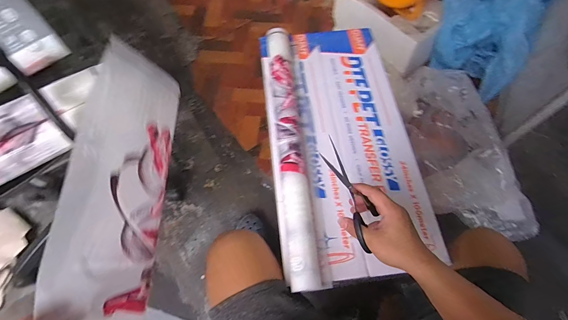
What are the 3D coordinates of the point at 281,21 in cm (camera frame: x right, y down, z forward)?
(-1.1, -72.0, 150.9)

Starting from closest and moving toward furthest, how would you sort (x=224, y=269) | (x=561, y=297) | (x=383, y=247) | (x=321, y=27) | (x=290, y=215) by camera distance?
(x=383, y=247) → (x=224, y=269) → (x=290, y=215) → (x=561, y=297) → (x=321, y=27)

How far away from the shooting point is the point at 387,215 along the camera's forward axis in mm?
411

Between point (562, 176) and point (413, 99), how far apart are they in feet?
2.24

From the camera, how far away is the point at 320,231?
54.2cm

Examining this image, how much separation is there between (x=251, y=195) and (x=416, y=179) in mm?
635

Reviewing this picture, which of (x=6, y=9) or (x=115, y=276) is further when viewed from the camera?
(x=6, y=9)

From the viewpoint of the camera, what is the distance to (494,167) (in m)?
0.88

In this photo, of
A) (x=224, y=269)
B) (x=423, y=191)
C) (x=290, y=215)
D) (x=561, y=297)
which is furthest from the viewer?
(x=561, y=297)

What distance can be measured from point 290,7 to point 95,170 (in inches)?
59.87

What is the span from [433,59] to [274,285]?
117.8cm

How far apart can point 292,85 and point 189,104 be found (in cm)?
81.2

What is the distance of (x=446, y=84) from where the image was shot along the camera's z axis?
1.02 m

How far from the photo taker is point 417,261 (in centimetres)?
38.6

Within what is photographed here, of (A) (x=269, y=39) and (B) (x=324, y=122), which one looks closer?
(B) (x=324, y=122)

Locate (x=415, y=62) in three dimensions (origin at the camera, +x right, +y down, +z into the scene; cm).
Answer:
(54.5, -40.2, 117.4)

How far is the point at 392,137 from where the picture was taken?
631 millimetres

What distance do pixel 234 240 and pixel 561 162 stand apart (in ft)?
4.50

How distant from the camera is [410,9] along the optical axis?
1139mm

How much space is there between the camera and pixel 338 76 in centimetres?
71.2

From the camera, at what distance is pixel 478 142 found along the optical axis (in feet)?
3.19

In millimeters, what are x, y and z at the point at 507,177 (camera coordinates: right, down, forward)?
(701, 54, 878)

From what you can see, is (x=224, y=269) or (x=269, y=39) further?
(x=269, y=39)
